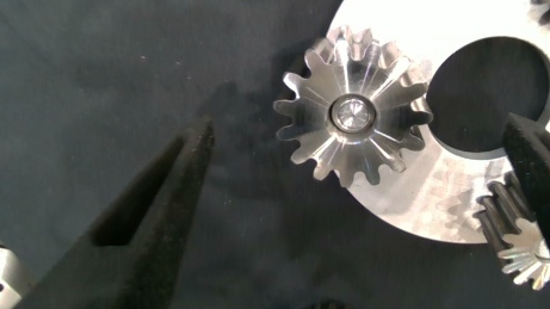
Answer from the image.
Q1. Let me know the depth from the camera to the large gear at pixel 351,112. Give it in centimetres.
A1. 11.6 cm

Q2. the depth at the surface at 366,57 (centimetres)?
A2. 10.9 cm

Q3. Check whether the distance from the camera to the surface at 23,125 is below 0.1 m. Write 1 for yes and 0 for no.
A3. 0

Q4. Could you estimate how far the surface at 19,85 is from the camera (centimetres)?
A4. 18.2 cm

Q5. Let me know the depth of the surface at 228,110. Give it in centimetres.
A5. 16.9 cm

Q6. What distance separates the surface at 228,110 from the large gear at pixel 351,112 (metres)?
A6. 0.069 m

